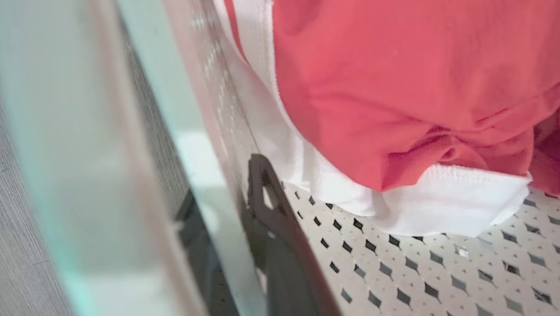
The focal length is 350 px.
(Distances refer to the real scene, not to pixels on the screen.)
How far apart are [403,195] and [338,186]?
0.03 m

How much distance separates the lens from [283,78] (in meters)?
0.11

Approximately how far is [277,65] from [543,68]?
100 millimetres

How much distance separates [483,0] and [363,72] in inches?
1.92

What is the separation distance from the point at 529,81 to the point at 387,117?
0.05 meters

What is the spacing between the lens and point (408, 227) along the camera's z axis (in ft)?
0.58

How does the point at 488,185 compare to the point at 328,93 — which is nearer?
the point at 328,93

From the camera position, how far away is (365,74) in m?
0.13

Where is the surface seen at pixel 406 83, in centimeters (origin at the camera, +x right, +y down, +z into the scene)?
(4.7, -2.8, 13.2)

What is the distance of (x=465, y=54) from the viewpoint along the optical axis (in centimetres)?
13.1

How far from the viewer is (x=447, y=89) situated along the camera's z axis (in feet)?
0.45

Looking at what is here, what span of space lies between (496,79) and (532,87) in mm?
14

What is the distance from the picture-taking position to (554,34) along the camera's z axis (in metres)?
0.12

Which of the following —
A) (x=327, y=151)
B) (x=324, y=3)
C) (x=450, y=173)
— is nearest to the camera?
(x=324, y=3)

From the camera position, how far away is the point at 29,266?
1.408 ft

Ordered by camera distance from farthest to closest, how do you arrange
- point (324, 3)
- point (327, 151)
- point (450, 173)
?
point (450, 173) → point (327, 151) → point (324, 3)

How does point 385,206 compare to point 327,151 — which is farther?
point 385,206

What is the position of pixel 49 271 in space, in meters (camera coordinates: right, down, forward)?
(-0.301, 0.150, 0.436)

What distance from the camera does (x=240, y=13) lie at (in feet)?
0.34

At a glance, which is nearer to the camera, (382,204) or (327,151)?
(327,151)

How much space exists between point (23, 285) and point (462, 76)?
0.55 m

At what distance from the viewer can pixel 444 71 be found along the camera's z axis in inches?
5.24

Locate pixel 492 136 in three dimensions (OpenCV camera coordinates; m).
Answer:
(0.093, -0.010, 0.160)
